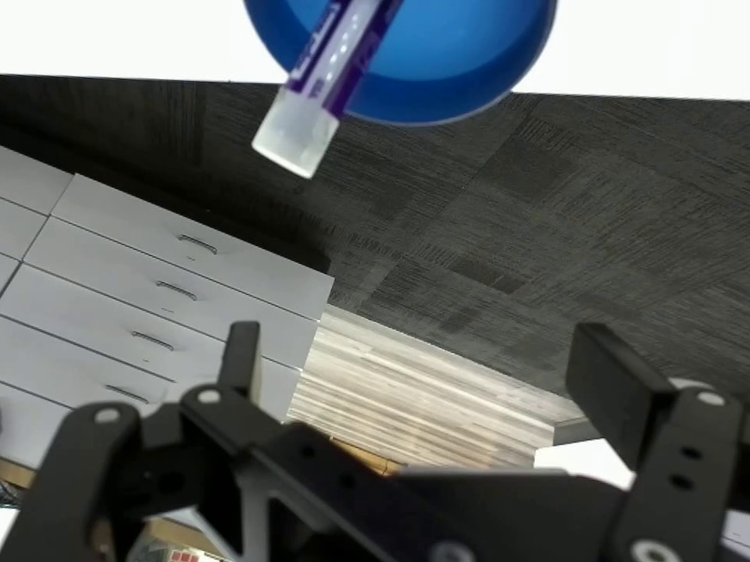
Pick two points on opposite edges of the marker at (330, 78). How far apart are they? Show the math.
Actual span: about 1.7 cm
Endpoints: (296, 61), (353, 90)
Apparent span = sqrt((353 - 296)^2 + (90 - 61)^2) = 64 px
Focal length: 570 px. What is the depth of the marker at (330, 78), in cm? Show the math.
Distance from the camera = focal length * actual span / apparent span = 570 * 1.7 / 64 = 15.1 cm
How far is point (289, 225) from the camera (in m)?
1.738
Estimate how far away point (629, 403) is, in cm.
13.1
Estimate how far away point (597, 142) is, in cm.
108.7
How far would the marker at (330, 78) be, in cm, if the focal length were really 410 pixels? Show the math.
Distance from the camera = focal length * actual span / apparent span = 410 * 1.7 / 64 = 10.9 cm
